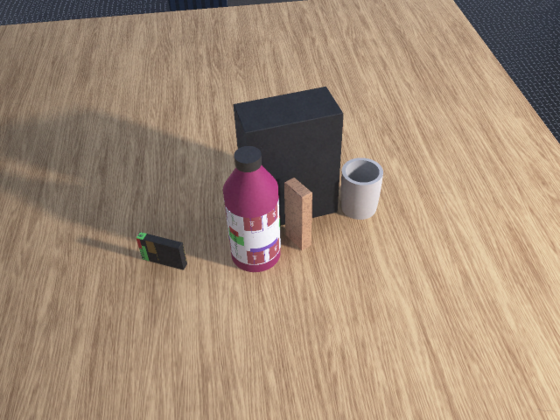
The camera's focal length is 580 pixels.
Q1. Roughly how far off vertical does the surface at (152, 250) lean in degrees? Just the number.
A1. 0

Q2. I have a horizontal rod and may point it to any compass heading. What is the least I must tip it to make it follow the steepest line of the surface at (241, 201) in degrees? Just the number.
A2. 61

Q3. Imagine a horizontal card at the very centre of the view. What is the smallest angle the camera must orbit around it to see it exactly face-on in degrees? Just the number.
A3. 45

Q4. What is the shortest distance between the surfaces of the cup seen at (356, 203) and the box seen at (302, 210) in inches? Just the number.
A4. 2.7

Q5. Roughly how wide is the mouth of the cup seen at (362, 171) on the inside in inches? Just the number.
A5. 1.7

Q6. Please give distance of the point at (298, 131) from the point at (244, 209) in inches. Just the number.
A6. 4.5

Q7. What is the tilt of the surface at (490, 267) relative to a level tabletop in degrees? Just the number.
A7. 0

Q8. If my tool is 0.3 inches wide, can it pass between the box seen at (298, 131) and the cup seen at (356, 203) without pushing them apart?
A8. no

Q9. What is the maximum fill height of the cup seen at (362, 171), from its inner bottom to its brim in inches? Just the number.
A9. 2.4

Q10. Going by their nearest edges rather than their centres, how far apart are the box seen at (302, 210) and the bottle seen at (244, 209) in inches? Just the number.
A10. 0.7

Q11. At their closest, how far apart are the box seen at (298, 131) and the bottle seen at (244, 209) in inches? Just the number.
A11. 0.2

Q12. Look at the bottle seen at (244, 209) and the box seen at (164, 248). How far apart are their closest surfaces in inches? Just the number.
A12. 2.2

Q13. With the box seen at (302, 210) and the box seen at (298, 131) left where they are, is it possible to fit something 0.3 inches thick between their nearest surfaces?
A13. yes

